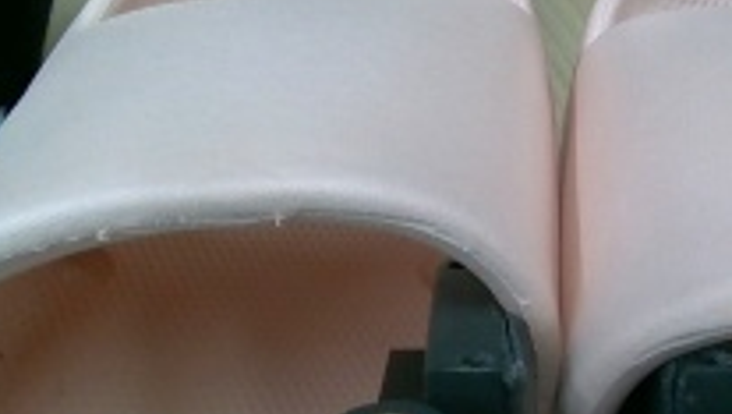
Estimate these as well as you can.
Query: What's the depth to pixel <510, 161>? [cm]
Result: 10.1cm
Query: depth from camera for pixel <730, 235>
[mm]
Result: 79mm
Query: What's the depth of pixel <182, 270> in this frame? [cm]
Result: 17.6cm
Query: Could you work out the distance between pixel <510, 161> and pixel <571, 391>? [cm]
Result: 3.2cm
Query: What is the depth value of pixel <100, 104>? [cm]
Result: 10.6cm
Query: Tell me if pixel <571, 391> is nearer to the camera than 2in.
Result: no
